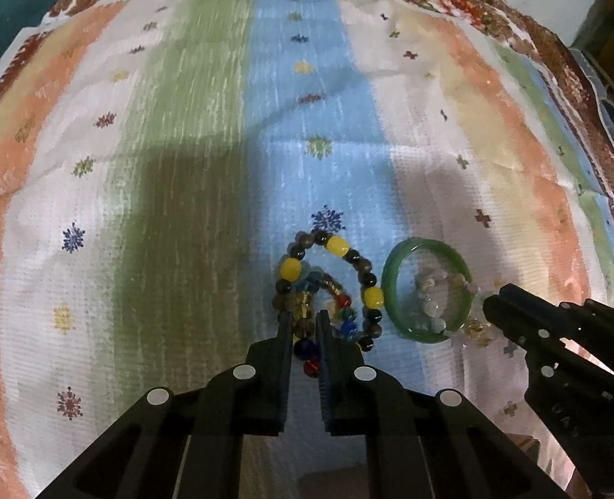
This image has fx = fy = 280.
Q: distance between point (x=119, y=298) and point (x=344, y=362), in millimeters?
141
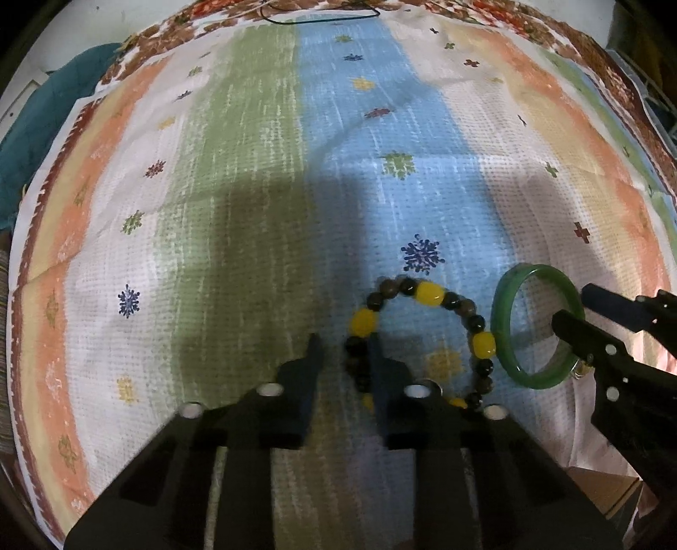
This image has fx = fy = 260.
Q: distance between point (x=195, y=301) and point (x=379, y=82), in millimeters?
225
